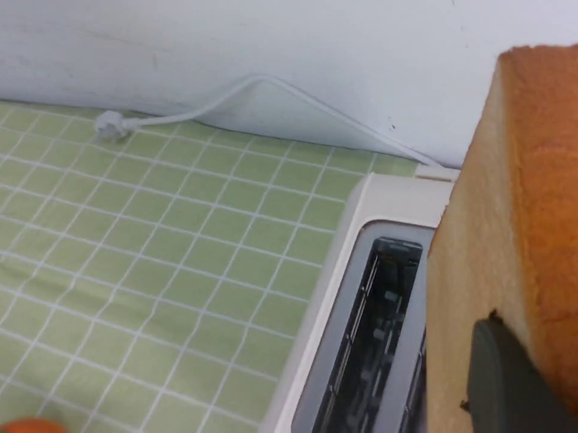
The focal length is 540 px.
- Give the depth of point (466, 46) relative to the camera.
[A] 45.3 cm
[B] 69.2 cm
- [A]
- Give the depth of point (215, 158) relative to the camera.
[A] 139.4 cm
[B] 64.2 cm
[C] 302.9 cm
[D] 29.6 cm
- [B]
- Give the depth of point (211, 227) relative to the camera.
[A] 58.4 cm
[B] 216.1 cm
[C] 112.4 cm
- [A]
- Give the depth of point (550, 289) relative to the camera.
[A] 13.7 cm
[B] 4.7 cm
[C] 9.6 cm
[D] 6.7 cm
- [C]
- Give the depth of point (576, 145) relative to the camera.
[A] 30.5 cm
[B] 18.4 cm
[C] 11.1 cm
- [C]
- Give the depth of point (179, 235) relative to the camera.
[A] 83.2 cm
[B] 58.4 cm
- [B]
